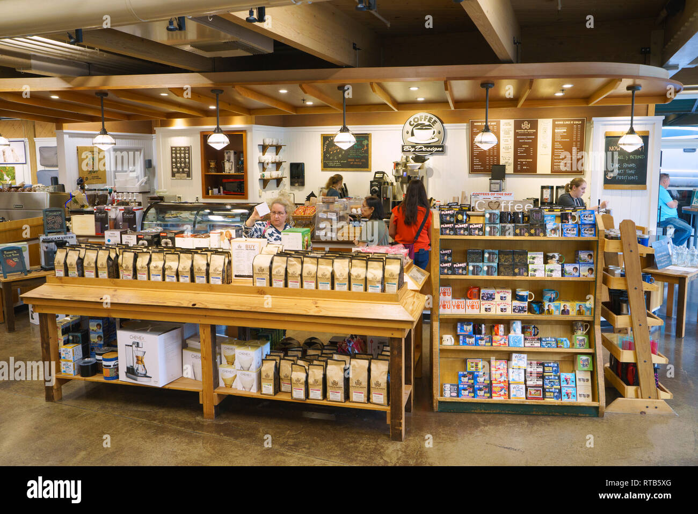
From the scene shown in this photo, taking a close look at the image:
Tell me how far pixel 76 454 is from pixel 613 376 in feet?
13.5

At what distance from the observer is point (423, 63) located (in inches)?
300

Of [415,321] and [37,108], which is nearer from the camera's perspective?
[415,321]

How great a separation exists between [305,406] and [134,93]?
525cm

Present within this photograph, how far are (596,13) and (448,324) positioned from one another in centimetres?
497

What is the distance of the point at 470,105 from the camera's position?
8109mm

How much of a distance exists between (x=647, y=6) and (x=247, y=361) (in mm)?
6244

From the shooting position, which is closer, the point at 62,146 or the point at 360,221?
the point at 360,221

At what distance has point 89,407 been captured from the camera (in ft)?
13.9

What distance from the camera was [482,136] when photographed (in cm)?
620

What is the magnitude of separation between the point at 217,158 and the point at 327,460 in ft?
26.3

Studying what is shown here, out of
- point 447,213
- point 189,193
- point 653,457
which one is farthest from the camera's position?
point 189,193

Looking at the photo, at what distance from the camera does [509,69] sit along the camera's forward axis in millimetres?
5641

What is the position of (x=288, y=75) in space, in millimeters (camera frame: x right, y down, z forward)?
(-684, -2059, 6027)

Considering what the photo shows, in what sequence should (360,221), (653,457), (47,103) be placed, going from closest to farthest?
(653,457) → (360,221) → (47,103)

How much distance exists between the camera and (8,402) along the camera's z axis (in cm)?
435

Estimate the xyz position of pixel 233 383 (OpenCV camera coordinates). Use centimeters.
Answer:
(-87, 95, 400)

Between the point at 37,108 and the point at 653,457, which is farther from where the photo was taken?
the point at 37,108

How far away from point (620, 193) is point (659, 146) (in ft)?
2.66

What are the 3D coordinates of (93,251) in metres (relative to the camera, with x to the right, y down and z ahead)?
(-2.04, -0.04, 4.25)

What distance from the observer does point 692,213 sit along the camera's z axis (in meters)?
11.2

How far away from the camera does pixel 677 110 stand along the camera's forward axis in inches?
480
